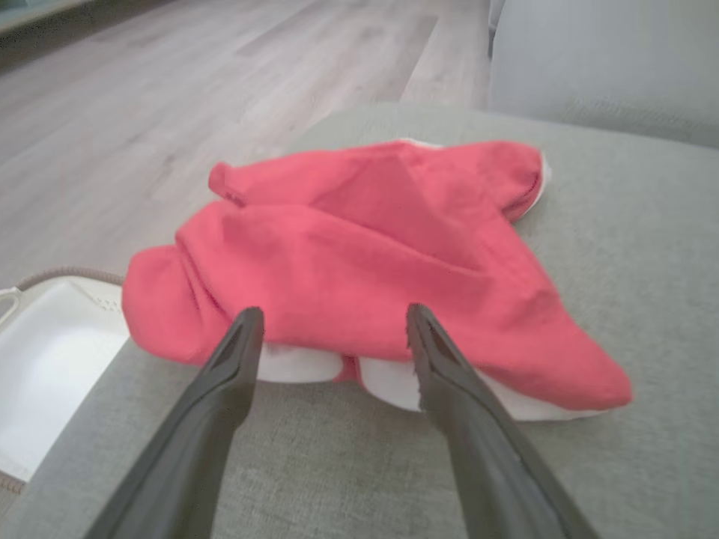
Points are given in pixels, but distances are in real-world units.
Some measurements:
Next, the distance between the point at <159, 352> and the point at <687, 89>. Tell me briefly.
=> About 63 centimetres apart.
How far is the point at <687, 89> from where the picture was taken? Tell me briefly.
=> Approximately 46 centimetres.
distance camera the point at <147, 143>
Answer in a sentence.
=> Its depth is about 98 centimetres.
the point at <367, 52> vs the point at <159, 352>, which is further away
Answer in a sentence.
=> The point at <367, 52> is the more distant one.
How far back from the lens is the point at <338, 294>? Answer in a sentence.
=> That's 12 centimetres.
